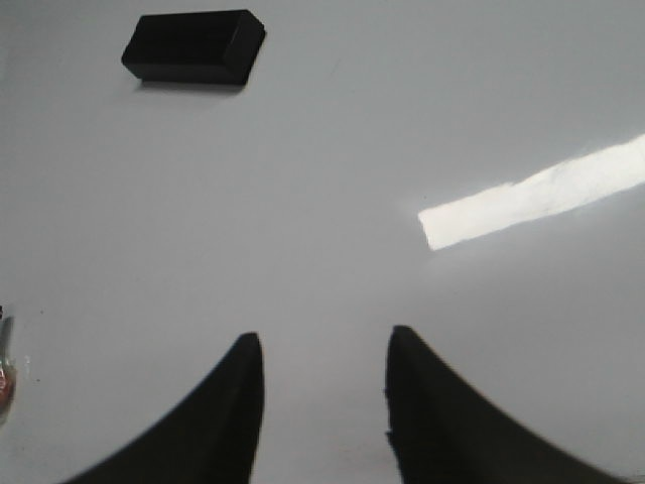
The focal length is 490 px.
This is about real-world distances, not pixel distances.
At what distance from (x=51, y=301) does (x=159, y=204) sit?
119 mm

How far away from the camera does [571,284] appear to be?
0.249 meters

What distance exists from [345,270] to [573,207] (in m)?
0.131

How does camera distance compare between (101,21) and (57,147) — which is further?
(101,21)

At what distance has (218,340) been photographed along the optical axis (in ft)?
1.059

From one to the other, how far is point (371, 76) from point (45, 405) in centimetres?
33.4

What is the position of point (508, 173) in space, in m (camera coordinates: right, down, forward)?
(0.103, -0.033, 0.281)

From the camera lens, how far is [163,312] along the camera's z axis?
34.9 cm

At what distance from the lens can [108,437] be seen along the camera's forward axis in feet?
1.087

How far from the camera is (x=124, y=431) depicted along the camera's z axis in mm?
328

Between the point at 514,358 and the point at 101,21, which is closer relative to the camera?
the point at 514,358

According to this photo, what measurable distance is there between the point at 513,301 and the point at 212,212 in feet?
0.709

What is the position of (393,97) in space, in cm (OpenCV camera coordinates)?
(4.5, -9.0, 33.1)

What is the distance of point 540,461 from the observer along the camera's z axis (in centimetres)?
6.6

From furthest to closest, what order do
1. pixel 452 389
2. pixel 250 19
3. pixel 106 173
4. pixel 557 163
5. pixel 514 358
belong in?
pixel 106 173 → pixel 250 19 → pixel 557 163 → pixel 514 358 → pixel 452 389

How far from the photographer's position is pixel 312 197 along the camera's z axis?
331 mm

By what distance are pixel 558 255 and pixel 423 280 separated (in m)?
0.071

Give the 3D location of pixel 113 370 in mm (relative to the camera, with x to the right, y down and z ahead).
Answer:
(-150, 98, 349)

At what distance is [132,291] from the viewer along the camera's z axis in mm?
368

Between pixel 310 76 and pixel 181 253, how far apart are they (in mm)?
162

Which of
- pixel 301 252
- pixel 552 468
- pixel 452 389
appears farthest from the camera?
pixel 301 252

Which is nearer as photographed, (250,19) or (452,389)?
(452,389)

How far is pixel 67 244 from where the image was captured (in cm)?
41.8
